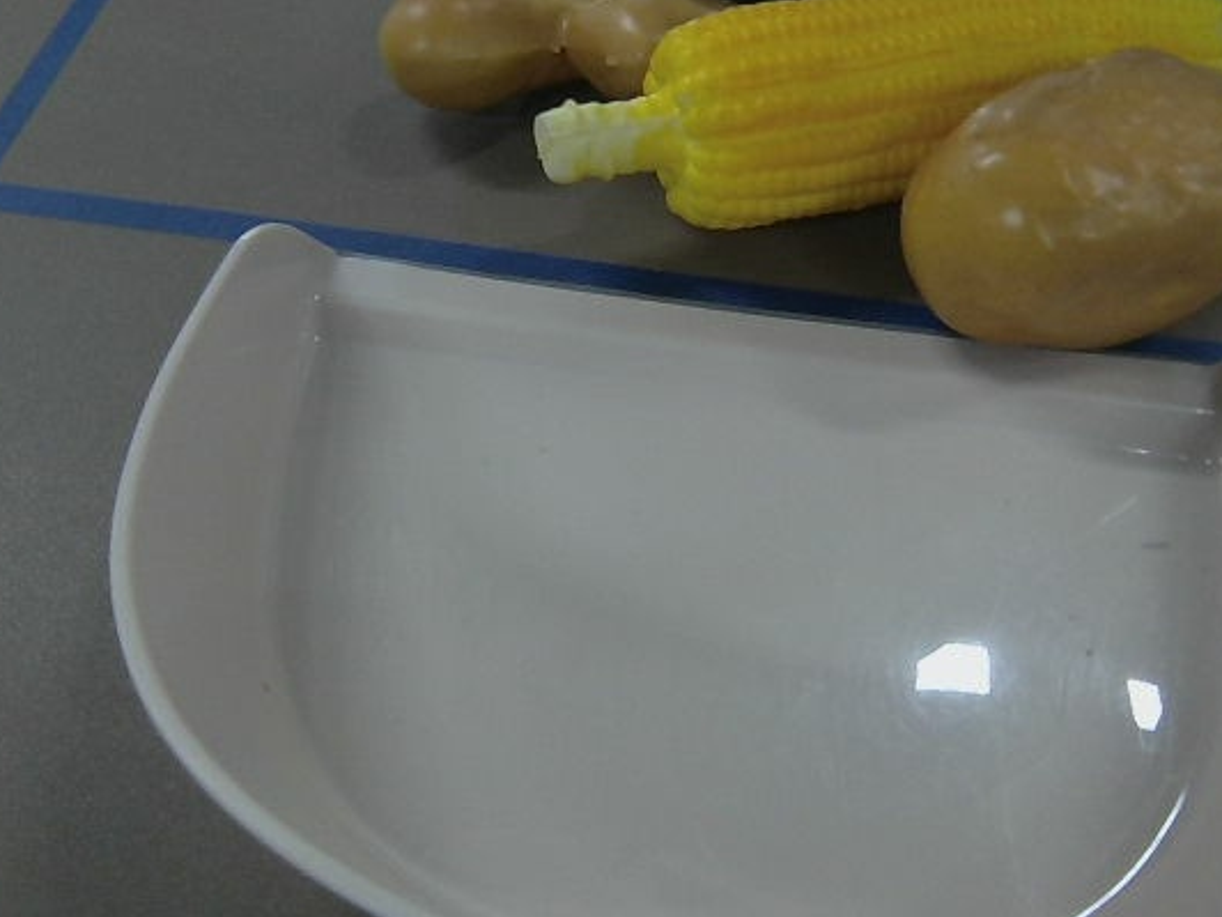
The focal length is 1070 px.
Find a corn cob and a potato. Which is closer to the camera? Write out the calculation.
Corn cob: at (782, 109), depth ≈ 24.7 cm
Potato: at (1112, 189), depth ≈ 21.3 cm
Comparison: 21.3 < 24.7
Closer: potato
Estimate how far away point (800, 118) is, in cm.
24.8
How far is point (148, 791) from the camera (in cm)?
20.2
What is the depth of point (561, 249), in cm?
27.7
